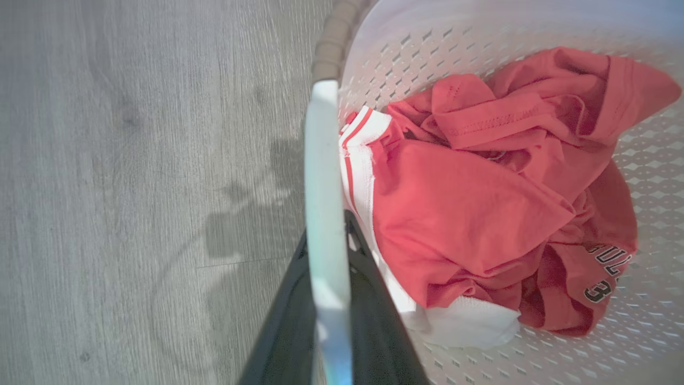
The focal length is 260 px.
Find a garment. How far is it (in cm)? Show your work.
Pixel: (499, 209)
Edges: (478, 299), (522, 60)
Size in the image = sqrt((522 - 478)**2 + (299 - 60)**2) = 243 px
Physical size ~ 16.9 cm
Distance = focal length * physical size / size in the image = 260 * 16.9 / 243 = 18.1 cm
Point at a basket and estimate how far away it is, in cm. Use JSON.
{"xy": [397, 43], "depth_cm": 13.9}
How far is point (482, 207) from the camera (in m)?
0.173
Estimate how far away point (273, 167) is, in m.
0.290
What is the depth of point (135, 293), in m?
0.266
